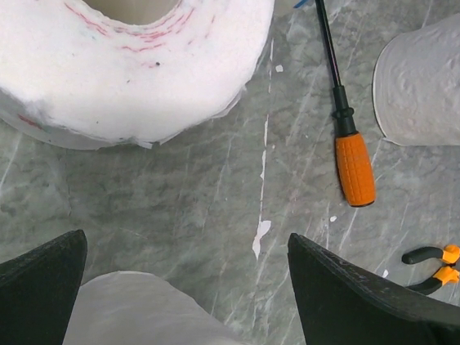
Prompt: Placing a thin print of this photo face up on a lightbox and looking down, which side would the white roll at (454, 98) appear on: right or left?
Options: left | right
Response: right

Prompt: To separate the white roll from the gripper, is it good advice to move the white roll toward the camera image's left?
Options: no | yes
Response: no

